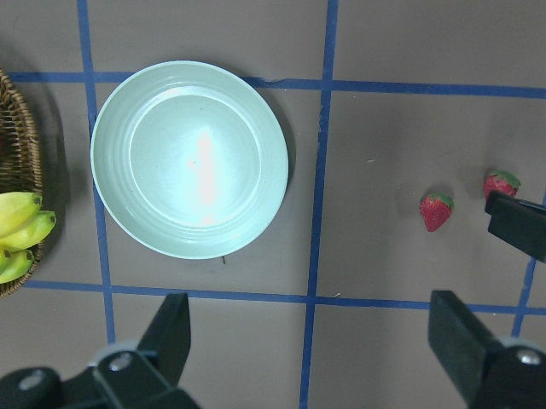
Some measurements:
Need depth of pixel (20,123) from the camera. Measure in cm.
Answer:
Around 40.0 centimetres
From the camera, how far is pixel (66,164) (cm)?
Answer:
Around 42.7 centimetres
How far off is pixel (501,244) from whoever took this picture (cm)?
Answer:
Around 43.2 centimetres
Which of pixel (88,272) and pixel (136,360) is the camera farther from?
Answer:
Pixel (88,272)
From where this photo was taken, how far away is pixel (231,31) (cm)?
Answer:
Around 38.3 centimetres
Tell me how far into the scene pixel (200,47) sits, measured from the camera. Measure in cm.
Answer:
Around 38.8 centimetres
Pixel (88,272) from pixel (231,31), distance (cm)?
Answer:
Around 31.2 centimetres
